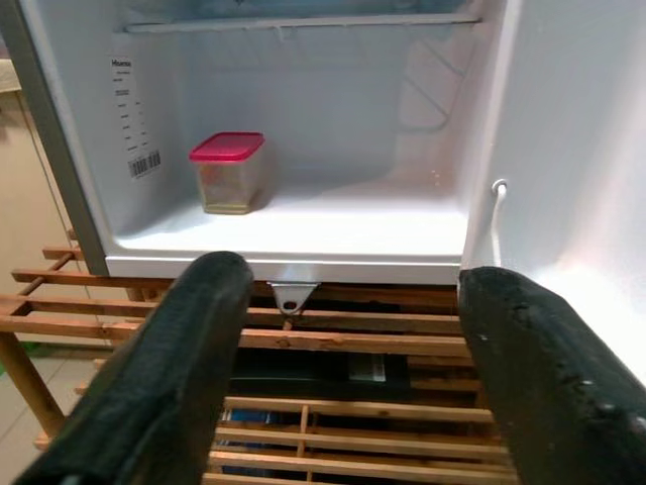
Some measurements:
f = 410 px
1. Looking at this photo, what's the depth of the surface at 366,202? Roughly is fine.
That's 45cm.
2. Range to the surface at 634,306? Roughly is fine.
Looks like 19cm.
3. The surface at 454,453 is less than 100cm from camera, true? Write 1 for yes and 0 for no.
1
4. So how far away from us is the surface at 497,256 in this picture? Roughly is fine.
It's 23cm away.
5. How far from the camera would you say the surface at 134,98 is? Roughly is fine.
42cm from the camera.
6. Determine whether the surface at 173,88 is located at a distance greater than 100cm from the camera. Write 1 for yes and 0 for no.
0
